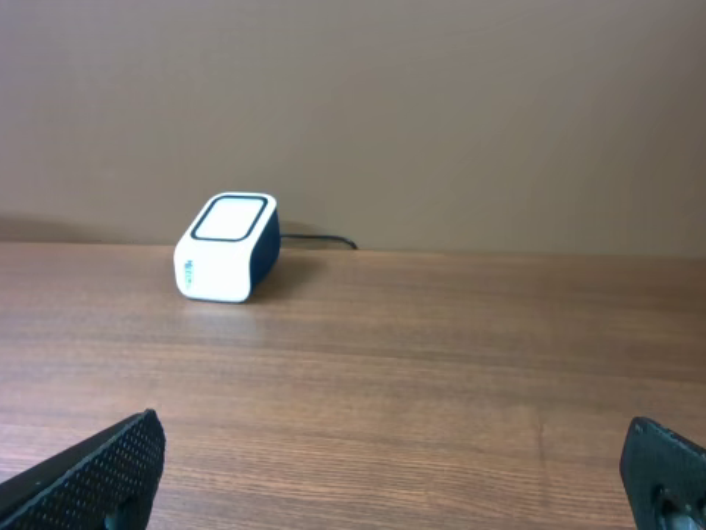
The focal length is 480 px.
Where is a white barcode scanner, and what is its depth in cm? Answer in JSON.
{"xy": [228, 245], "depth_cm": 50.7}
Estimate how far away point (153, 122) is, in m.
0.60
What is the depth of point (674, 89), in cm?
51.5
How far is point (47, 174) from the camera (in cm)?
65.2
